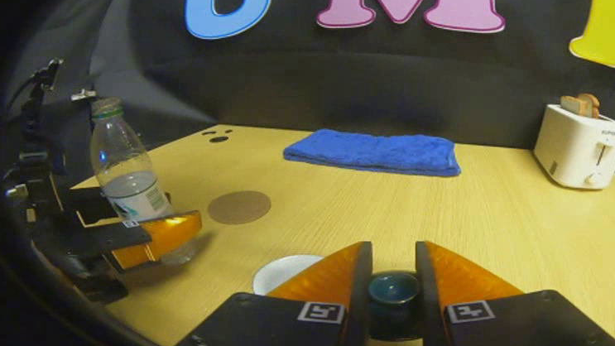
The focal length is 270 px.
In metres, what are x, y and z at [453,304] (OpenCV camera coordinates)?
(0.045, 0.054, 0.072)

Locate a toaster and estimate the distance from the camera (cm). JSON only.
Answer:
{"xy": [580, 146], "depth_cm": 25.2}

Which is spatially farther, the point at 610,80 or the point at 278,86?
the point at 278,86

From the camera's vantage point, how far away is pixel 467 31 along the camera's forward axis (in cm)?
39.1

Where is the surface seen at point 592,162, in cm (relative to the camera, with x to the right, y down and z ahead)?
(45.2, -0.4, 24.2)

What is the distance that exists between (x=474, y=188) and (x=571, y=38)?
1.443ft

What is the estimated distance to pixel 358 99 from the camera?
603 mm

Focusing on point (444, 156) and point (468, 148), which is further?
point (468, 148)

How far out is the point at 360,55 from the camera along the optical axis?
1.755ft

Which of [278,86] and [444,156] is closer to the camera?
[444,156]

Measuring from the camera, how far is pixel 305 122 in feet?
2.342

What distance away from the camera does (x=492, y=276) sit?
0.274 feet

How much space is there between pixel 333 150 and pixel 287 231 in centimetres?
26.2

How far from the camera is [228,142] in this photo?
28.07 inches

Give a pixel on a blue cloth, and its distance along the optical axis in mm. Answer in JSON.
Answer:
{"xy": [374, 152], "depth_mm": 521}

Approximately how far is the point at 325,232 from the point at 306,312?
0.268 metres

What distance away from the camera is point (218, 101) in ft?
2.631

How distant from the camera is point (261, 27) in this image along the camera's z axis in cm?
59.3

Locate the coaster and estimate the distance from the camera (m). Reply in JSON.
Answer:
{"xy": [239, 207], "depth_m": 0.418}

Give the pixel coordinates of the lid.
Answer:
(106, 108)

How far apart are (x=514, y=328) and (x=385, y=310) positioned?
58 millimetres
